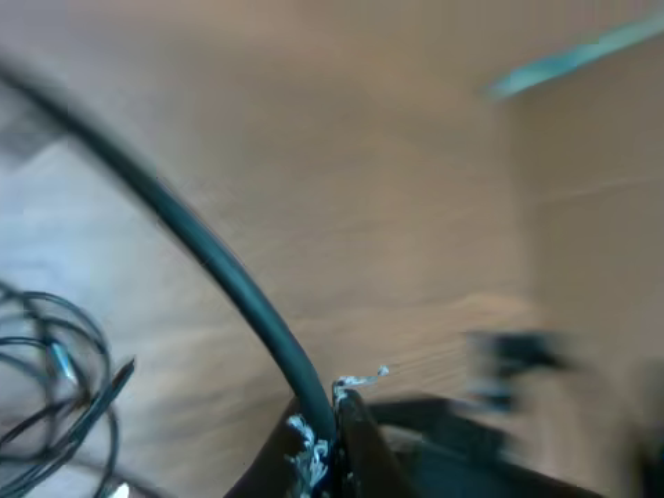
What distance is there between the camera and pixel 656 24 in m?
0.657

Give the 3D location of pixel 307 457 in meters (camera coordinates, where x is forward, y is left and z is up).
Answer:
(0.065, 0.004, -0.030)

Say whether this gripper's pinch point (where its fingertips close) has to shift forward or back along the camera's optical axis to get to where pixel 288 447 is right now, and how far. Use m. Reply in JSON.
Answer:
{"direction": "back", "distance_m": 0.029}

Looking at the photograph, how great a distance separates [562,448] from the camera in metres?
0.776

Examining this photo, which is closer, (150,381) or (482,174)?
(150,381)

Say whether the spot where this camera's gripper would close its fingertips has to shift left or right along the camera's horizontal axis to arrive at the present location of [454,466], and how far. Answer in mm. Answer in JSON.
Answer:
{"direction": "right", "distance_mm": 49}

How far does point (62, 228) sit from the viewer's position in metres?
0.344

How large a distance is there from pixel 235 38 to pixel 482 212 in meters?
0.450

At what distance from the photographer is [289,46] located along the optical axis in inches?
20.03

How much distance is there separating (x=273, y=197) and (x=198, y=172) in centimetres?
8.2

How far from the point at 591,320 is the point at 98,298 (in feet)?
2.431

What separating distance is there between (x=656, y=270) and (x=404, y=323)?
16.50 inches

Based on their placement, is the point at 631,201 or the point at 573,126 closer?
the point at 631,201

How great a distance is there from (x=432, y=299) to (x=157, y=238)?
0.371 meters

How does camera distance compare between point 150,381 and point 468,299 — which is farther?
point 468,299

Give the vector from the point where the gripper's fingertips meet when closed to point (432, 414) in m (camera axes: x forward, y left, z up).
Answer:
(0.098, -0.044, -0.038)

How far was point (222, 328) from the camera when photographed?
415mm

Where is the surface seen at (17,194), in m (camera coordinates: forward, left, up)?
(0.328, 0.231, 0.040)

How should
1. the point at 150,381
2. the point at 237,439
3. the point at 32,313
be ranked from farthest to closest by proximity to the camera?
the point at 237,439 → the point at 150,381 → the point at 32,313

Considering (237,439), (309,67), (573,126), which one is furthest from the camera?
(573,126)

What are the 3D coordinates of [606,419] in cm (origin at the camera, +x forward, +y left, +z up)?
(73.3, -45.5, -28.3)

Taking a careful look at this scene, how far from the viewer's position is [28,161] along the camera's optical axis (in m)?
0.335

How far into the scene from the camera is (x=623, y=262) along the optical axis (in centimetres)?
71.0

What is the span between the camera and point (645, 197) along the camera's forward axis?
68.3 centimetres

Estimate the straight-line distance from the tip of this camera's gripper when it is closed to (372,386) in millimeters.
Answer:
448

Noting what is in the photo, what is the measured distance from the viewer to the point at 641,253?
68.9cm

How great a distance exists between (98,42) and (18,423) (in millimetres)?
306
